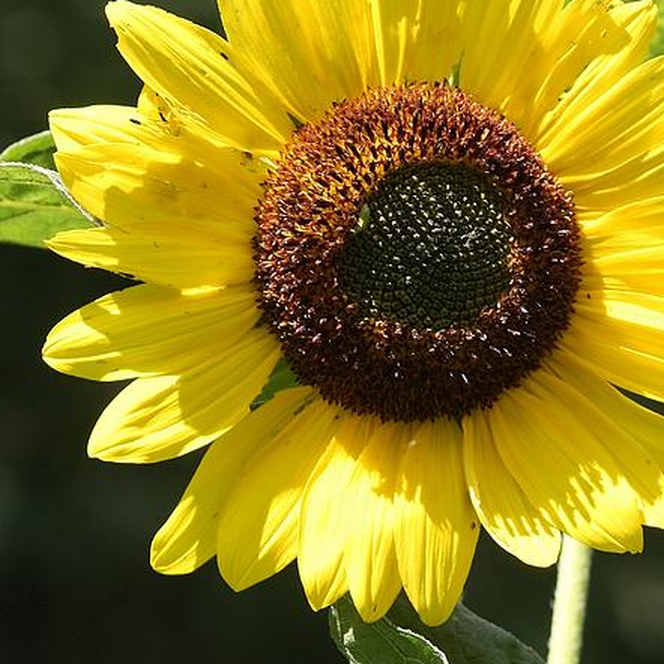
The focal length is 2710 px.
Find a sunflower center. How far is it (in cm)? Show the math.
Pixel: (415, 254)
Opposite edges: (379, 89), (451, 416)
Span in the image = √((451 − 379)² + (416 − 89)²) = 335 px
Physical span ≈ 7.4 cm
Depth = focal length × physical span / span in the image = 2710 × 7.4 / 335 = 59.9 cm
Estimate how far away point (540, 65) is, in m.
0.586
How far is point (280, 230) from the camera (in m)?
0.596
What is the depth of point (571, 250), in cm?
60.0
